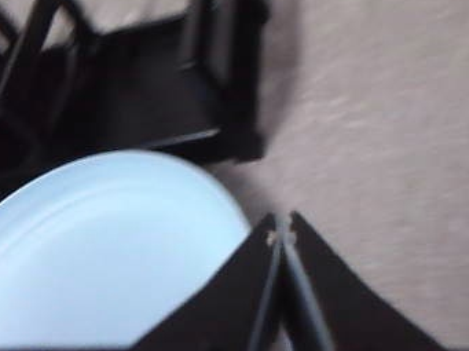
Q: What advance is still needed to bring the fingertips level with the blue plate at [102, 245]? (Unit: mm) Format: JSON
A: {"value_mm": 174}
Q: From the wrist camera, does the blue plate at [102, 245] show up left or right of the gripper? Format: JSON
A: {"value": "left"}
